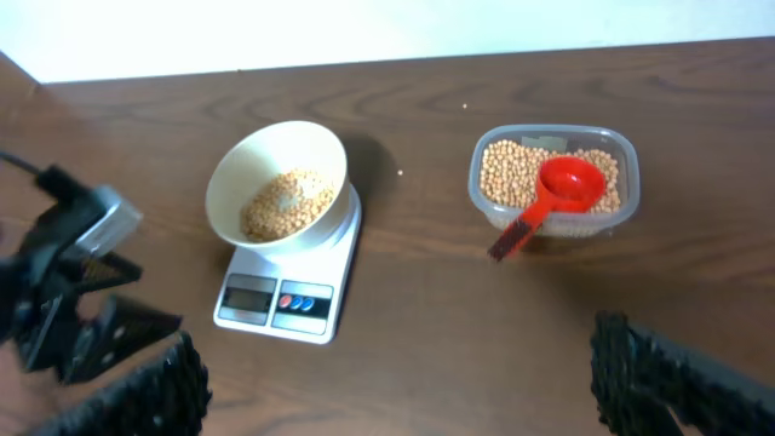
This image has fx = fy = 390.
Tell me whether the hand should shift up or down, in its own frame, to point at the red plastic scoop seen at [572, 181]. down
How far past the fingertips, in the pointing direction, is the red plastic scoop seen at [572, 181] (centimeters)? 31.1 cm
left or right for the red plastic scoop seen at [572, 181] right
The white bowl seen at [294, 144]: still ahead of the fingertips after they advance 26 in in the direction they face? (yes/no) no
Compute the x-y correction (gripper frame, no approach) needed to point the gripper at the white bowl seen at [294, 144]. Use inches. 4.5 in left and 2.0 in down
